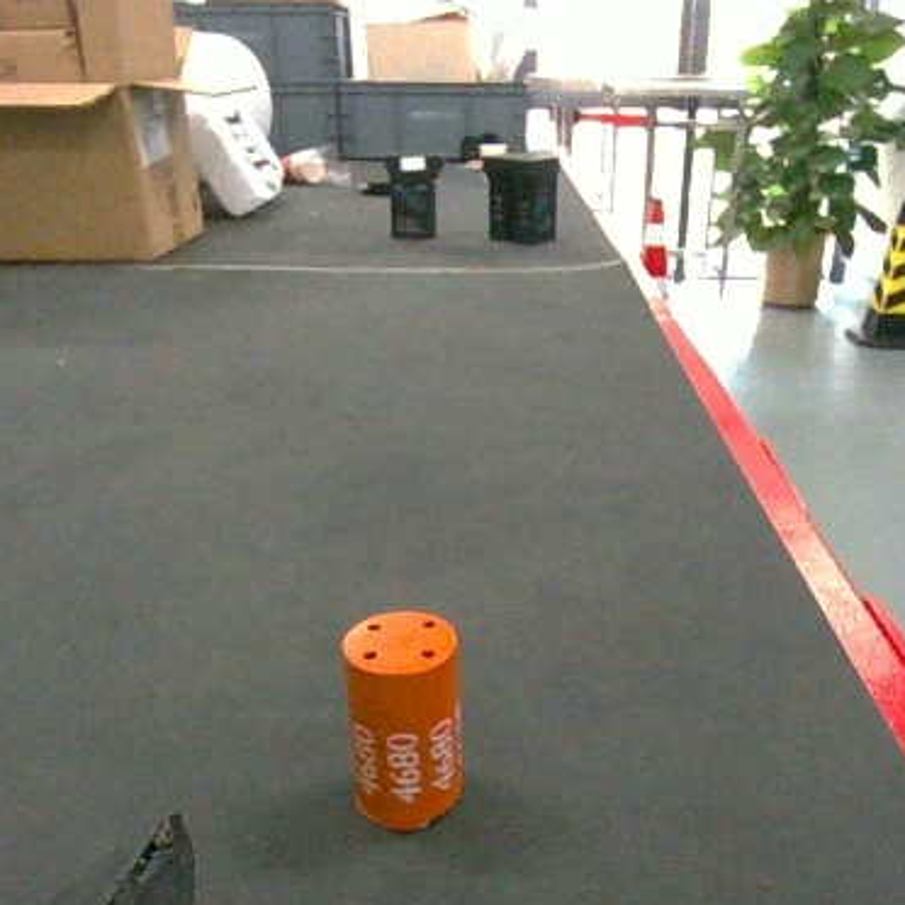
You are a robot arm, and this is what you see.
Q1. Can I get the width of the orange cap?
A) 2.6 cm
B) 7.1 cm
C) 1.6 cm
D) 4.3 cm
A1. D)

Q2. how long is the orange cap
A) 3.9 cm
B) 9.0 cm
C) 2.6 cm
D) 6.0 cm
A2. B)

